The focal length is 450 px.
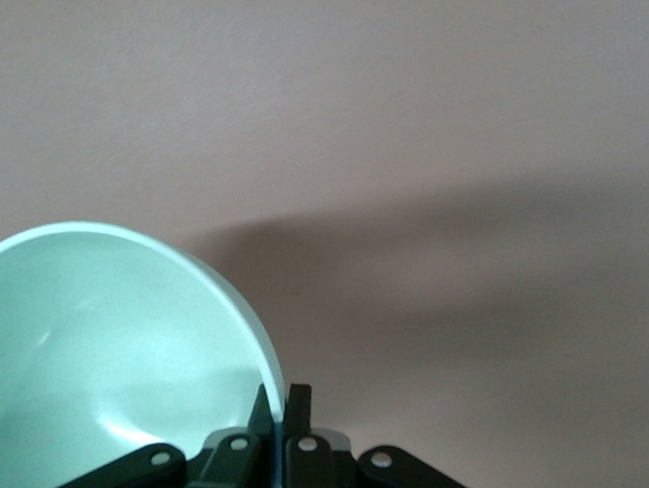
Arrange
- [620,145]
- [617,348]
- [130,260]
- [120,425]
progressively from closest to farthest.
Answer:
[130,260], [120,425], [620,145], [617,348]

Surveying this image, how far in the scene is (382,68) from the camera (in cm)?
23.8

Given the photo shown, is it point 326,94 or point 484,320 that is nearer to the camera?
point 326,94

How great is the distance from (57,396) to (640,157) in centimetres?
30.8

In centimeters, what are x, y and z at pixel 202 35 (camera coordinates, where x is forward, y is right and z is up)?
(23.8, -6.6, 11.2)

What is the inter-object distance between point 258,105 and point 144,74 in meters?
0.07

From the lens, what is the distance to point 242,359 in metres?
0.18

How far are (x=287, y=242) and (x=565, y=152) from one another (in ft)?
0.53

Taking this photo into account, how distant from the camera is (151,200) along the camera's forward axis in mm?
258

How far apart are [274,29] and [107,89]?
99mm

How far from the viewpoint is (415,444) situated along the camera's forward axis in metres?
0.28

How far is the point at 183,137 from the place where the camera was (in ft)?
0.82

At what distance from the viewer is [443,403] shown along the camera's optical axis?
278 millimetres

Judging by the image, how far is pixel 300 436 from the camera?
121 millimetres

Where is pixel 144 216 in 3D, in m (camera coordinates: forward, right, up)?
(0.261, -0.106, 0.016)

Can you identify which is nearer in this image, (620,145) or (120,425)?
(120,425)

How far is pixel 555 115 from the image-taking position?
23.9cm

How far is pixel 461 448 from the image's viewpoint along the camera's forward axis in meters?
0.28

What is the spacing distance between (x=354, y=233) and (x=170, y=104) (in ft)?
0.41

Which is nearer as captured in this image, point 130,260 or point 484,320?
point 130,260

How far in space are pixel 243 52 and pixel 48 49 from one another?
10.9cm

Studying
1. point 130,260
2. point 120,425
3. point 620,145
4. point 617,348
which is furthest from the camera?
point 617,348

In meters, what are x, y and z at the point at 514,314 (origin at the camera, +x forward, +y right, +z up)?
(0.263, 0.112, -0.041)
